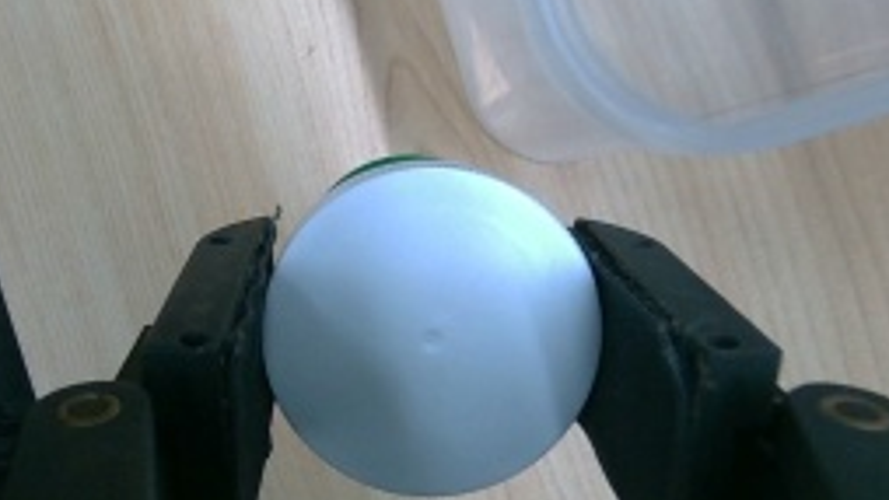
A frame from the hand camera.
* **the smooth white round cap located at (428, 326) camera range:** 86 millimeters
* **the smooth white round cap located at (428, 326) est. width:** 39 millimeters
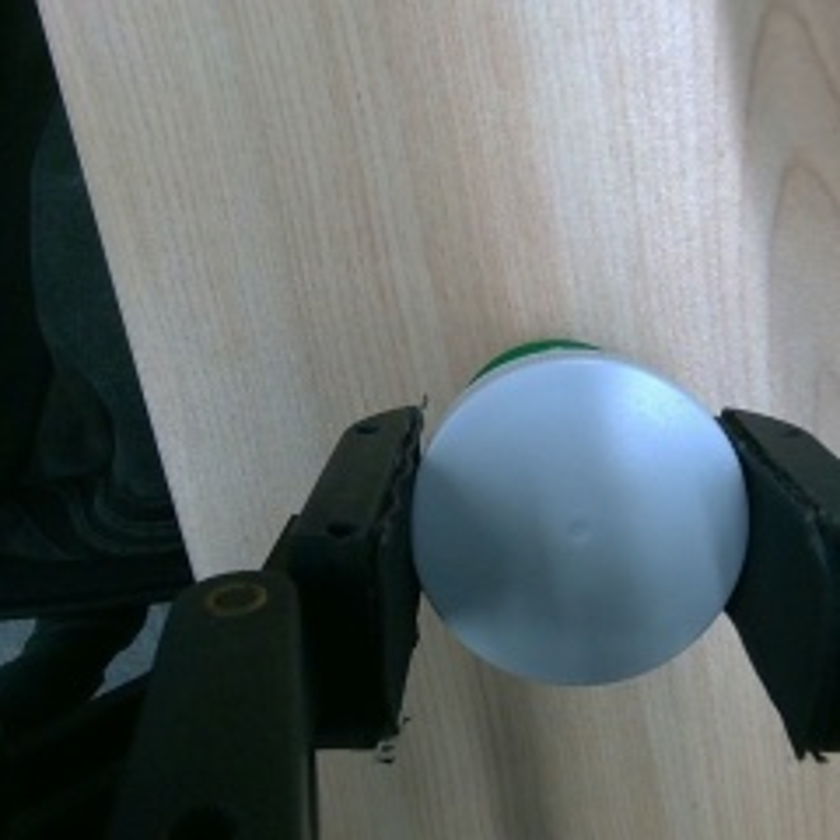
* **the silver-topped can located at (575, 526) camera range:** 86 millimeters
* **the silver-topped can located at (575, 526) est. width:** 38 millimeters
